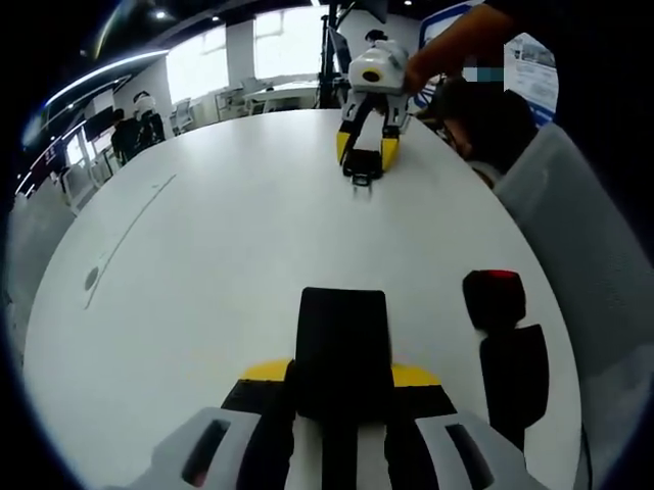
[request] How far away does the spot at x=395, y=137 sit from the point where this was shot?
A) 56.0cm
B) 26.0cm
[reply] B) 26.0cm
[request] Can you tell me whether the spot at x=322, y=223 or the spot at x=288, y=346 is closer to the camera?
A) the spot at x=322, y=223
B) the spot at x=288, y=346
[reply] B) the spot at x=288, y=346
[request] Say the depth of the spot at x=191, y=289.
A) 25.7cm
B) 15.5cm
C) 42.4cm
D) 70.1cm
[reply] B) 15.5cm
[request] camera to the spot at x=267, y=92 distance pls
A) 63.0cm
B) 42.2cm
C) 140.4cm
D) 94.0cm
[reply] C) 140.4cm
[request] the spot at x=282, y=264 vs the spot at x=292, y=102, which is further away
A) the spot at x=282, y=264
B) the spot at x=292, y=102
[reply] B) the spot at x=292, y=102
